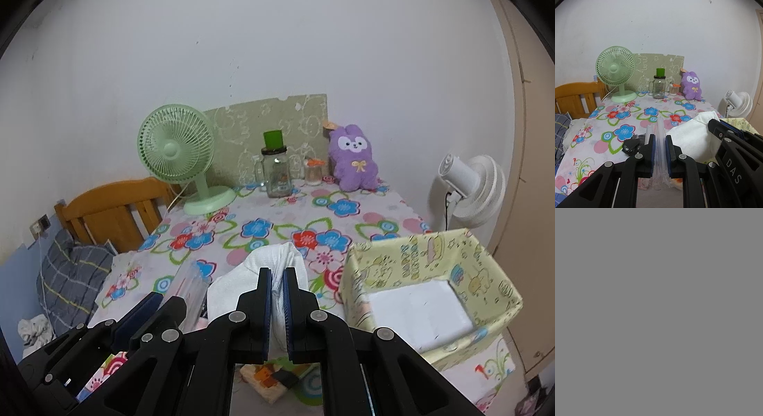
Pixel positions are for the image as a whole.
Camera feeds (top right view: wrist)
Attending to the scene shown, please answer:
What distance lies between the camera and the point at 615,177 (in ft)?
0.183

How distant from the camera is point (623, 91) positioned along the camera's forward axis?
0.586m

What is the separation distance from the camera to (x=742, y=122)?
27.0 cm

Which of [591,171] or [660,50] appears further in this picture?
[660,50]

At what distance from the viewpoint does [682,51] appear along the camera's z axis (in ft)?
2.046

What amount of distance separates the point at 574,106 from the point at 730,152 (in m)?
1.030

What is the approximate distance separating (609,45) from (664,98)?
1.809ft

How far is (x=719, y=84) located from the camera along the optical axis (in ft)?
2.481

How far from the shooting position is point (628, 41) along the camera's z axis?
0.556 m

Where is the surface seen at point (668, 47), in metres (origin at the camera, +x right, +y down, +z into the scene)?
(0.064, -0.394, 0.605)

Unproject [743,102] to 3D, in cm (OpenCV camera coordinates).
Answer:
(71.4, -3.5, 61.0)

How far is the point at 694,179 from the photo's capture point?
1.80 inches

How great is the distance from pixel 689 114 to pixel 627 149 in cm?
34.6

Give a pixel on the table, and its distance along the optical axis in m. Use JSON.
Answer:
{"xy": [597, 144], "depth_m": 0.266}

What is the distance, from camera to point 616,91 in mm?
696

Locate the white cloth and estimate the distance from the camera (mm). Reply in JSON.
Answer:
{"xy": [690, 137], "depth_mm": 126}

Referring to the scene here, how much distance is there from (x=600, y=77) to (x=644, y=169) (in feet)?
1.718

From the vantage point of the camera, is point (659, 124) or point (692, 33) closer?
point (659, 124)

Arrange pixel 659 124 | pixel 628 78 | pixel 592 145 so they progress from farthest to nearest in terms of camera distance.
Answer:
pixel 628 78 → pixel 592 145 → pixel 659 124
